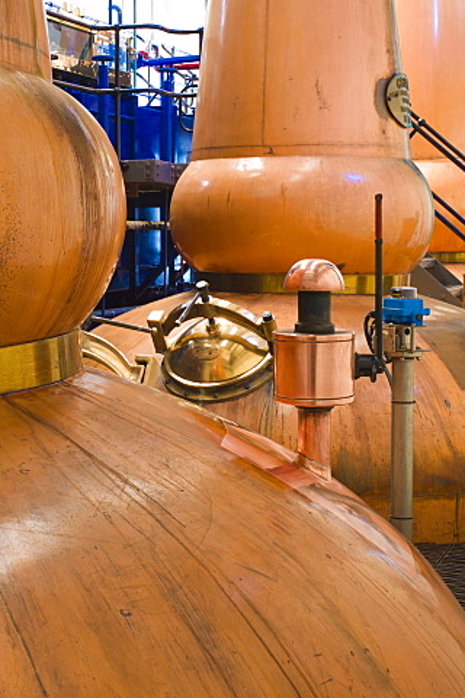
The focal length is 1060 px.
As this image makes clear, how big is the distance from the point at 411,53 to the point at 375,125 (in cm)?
200

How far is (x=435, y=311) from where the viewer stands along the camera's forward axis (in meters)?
4.00

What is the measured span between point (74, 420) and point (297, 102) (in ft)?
7.20

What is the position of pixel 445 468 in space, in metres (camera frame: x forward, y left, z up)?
(3.34, -0.65, -0.36)

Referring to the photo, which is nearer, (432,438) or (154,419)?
(154,419)

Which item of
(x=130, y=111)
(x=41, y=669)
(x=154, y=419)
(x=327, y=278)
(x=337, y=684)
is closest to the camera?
(x=41, y=669)

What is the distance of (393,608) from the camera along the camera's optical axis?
1241 mm

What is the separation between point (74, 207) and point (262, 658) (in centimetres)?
54

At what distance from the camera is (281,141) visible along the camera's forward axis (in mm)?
3245

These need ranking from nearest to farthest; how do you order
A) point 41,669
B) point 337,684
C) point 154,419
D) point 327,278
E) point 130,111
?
point 41,669 → point 337,684 → point 154,419 → point 327,278 → point 130,111

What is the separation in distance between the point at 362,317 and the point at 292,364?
5.72ft

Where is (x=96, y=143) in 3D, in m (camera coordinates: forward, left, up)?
(1.30, 0.17, 0.26)

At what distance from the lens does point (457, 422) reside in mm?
3366

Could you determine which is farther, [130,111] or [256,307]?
[130,111]

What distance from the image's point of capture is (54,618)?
94 cm

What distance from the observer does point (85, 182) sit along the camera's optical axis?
1249mm

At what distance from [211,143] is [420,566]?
2191mm

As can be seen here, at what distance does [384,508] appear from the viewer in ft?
10.4

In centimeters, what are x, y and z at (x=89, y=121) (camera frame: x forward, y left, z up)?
(132, 18, 29)

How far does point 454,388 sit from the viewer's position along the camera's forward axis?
3438 mm

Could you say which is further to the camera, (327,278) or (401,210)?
(401,210)

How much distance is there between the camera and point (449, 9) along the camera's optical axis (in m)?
5.14

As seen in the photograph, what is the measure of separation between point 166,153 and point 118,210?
688cm
